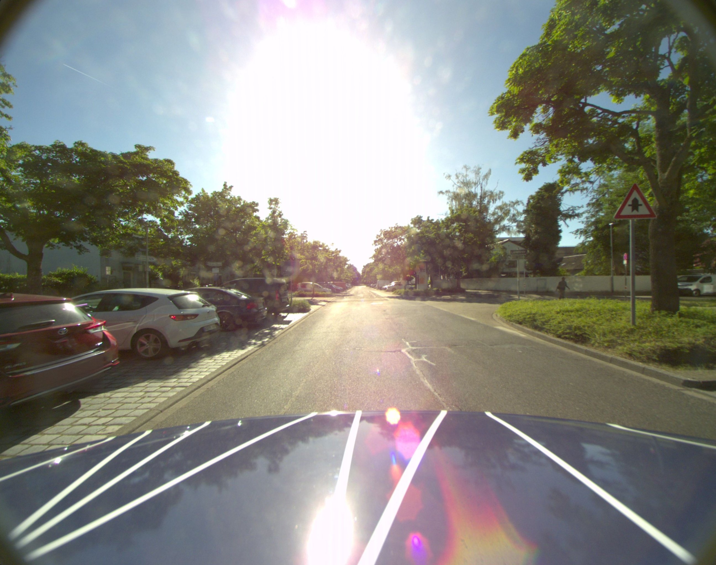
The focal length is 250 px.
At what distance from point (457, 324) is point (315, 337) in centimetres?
520

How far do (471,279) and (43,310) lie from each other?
36.4m

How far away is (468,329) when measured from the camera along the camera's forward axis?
8225 millimetres

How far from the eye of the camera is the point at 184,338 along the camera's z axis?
5256 mm

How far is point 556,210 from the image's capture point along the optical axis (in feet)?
88.1

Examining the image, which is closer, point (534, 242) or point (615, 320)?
point (615, 320)

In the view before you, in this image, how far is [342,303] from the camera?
19.8 meters

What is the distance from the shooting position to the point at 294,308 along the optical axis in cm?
1359

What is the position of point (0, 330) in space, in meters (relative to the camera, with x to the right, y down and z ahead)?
(-3.91, 0.50, 2.74)

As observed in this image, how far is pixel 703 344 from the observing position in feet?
14.9

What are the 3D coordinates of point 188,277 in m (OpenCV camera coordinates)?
(-22.87, -1.03, 33.58)

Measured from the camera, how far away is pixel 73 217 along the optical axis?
10.8 meters

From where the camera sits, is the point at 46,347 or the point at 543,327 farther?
the point at 543,327

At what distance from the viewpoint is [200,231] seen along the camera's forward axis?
21503 millimetres

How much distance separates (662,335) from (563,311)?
2147 millimetres

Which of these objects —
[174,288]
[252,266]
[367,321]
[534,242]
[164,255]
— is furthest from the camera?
[252,266]

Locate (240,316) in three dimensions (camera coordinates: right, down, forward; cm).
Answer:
(-385, 100, 814)

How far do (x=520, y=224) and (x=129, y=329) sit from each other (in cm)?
3964

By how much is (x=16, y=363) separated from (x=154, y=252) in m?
23.5

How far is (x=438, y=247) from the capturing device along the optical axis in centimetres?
2479

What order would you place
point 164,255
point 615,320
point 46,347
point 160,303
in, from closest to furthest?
point 46,347 → point 160,303 → point 615,320 → point 164,255

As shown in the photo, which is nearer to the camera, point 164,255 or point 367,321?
point 367,321

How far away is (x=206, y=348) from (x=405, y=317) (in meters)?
7.51
